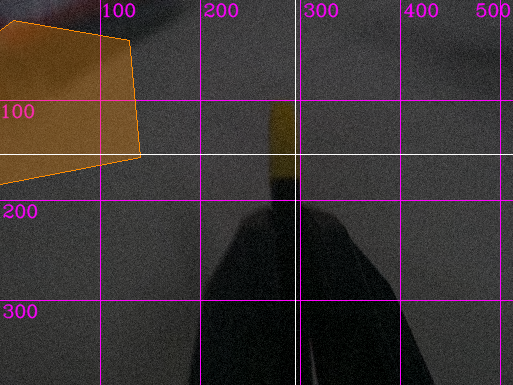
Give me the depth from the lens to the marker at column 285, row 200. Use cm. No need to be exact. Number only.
9
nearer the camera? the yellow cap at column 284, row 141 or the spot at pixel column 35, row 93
yellow cap at column 284, row 141
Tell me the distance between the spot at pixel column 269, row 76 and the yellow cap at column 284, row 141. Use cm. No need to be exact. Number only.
18
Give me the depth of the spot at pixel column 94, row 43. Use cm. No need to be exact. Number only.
29
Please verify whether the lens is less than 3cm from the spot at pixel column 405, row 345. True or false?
false
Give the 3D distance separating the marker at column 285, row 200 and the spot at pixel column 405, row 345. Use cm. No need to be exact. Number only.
5
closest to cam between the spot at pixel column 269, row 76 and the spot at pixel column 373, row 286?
spot at pixel column 373, row 286
